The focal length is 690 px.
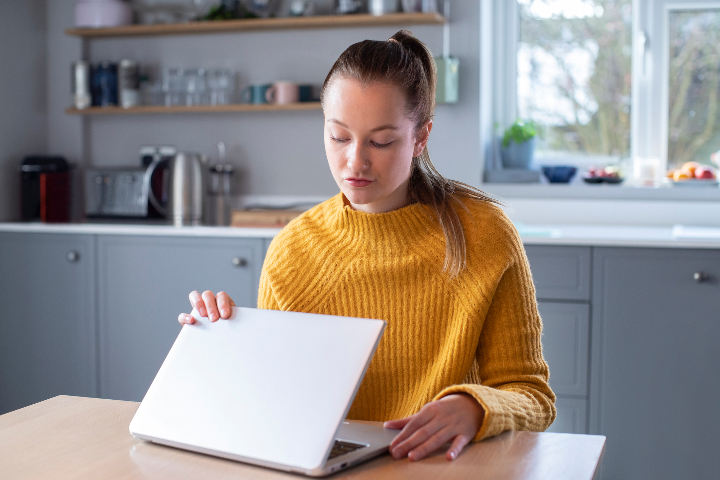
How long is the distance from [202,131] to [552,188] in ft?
5.05

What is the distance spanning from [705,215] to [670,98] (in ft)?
1.71

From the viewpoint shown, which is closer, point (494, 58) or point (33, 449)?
point (33, 449)

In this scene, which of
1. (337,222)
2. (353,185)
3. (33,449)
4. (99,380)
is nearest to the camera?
(33,449)

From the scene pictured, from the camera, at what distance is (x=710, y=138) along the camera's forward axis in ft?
9.24

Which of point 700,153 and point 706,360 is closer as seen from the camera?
point 706,360

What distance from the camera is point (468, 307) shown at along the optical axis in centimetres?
109

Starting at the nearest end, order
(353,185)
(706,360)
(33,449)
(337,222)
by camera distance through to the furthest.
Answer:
(33,449) < (353,185) < (337,222) < (706,360)

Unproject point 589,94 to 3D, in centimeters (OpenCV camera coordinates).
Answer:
(97, -62, 293)

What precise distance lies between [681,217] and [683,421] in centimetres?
86

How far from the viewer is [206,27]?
2936mm

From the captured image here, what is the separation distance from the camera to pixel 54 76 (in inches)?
126

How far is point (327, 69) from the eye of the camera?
2.94 m

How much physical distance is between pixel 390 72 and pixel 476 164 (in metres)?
1.81

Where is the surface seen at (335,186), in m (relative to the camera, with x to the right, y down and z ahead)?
(-0.11, -0.23, 3.00)

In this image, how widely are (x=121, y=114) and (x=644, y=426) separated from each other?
8.27 feet

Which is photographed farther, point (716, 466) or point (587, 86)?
point (587, 86)

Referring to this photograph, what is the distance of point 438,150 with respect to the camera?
9.32 ft

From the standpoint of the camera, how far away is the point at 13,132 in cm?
303

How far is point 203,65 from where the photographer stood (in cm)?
309

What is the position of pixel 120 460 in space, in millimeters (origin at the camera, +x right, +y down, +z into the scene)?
(-258, 237, 748)

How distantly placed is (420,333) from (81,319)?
2.00 meters

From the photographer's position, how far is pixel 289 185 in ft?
10.00
